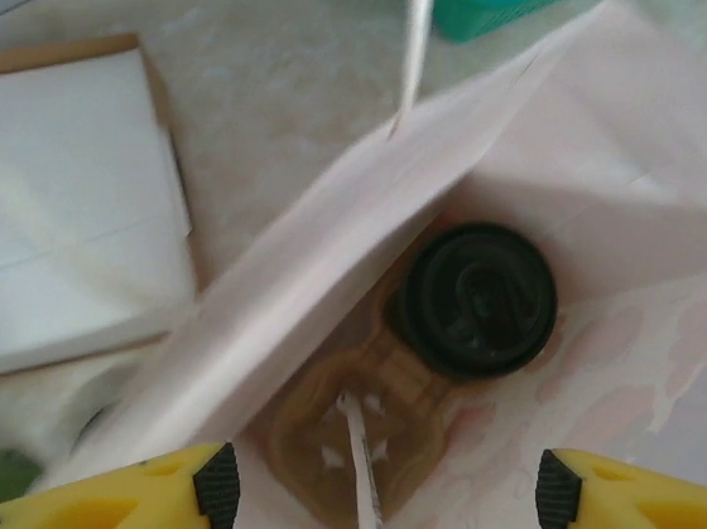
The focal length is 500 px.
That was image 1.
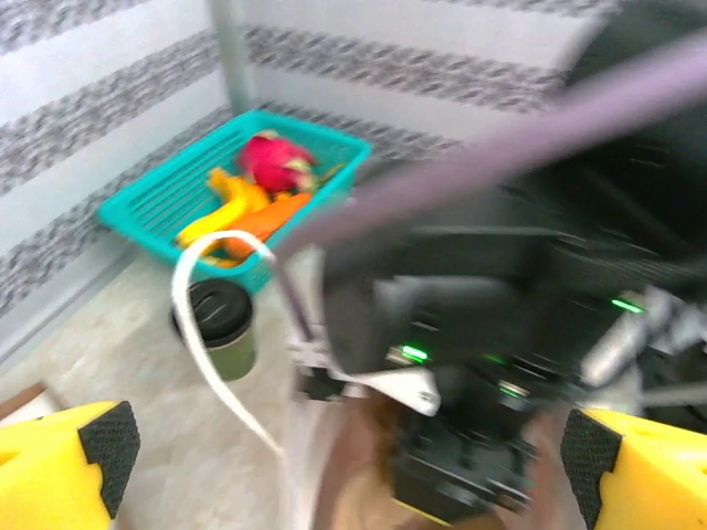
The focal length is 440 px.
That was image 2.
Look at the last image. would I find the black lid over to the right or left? left
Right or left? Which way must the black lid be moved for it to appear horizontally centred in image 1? left
